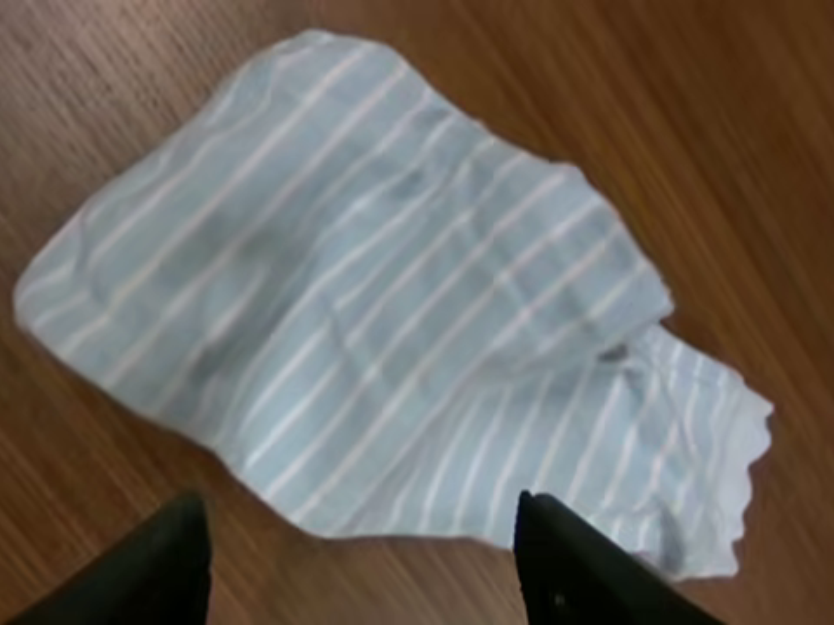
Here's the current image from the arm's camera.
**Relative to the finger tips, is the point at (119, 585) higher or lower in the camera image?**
Lower

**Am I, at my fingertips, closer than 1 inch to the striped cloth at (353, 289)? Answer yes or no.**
No

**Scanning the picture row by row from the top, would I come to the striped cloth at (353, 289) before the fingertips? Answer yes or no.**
Yes

